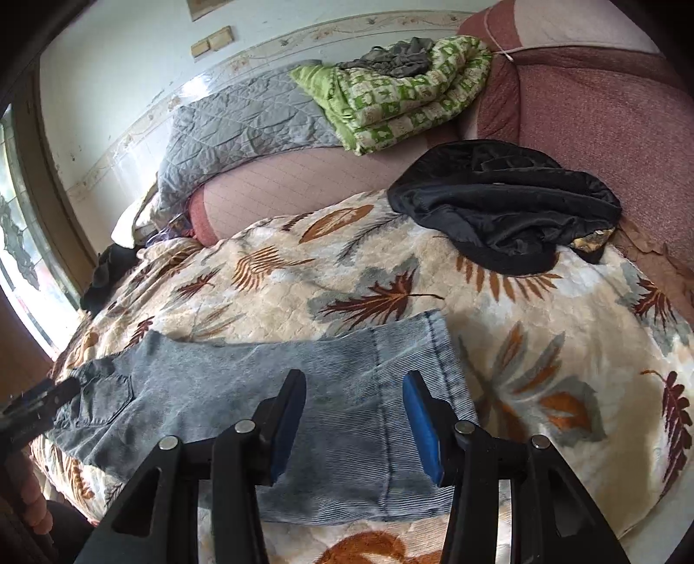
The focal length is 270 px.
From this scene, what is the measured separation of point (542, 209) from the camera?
0.290 m

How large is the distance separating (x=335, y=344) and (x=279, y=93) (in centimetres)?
69.2

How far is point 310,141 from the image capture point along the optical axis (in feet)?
1.818

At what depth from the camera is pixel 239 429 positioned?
7.2 centimetres

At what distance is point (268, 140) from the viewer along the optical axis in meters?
0.552

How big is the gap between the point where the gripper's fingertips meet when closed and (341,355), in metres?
0.107

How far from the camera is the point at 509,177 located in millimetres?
334

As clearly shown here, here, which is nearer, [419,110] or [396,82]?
[396,82]

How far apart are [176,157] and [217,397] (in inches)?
28.55

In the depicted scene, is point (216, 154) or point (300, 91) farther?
point (216, 154)

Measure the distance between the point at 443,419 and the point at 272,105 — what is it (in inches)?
29.14

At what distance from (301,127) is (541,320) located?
2.040ft

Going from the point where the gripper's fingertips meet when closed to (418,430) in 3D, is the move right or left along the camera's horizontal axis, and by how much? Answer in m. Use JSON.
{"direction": "right", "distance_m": 0.023}

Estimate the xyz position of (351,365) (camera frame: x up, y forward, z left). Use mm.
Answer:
(-51, 229, 0)

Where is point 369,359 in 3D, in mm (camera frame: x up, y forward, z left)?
(-46, 226, -15)

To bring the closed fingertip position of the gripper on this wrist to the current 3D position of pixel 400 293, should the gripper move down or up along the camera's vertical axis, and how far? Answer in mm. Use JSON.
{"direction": "up", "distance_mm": 51}

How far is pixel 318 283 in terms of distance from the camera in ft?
1.163

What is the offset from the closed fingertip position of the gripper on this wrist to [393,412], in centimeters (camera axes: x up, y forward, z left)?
(-4.1, 5.2, -2.9)

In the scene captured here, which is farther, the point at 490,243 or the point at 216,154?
the point at 216,154

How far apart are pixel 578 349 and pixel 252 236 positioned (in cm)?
63.9

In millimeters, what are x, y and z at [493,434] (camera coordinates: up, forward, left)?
(-90, 153, -100)

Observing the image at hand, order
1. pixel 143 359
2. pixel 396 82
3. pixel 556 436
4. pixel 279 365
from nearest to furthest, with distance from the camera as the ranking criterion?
1. pixel 556 436
2. pixel 279 365
3. pixel 143 359
4. pixel 396 82

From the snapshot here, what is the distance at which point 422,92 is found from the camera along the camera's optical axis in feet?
1.376

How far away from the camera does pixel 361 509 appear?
0.121 m

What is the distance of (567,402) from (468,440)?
0.152 m

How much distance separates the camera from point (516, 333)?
20.9cm

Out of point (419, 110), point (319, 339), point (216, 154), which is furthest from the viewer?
point (216, 154)
